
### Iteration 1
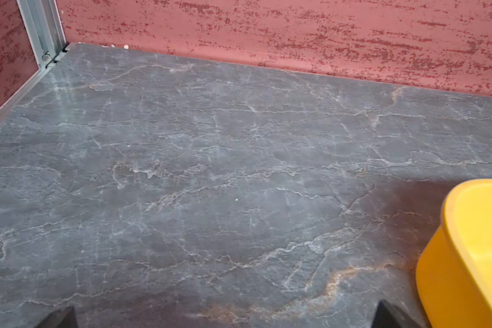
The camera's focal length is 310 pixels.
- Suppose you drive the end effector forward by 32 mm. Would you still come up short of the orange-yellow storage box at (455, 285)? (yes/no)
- Yes.

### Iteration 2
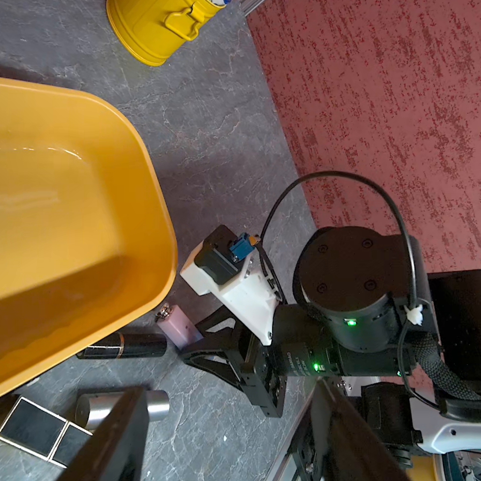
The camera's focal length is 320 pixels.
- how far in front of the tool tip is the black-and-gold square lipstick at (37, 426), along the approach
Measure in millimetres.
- 62 mm.
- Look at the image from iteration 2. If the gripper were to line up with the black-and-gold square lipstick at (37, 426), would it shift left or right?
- Left.
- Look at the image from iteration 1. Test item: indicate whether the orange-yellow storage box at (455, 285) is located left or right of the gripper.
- Right.
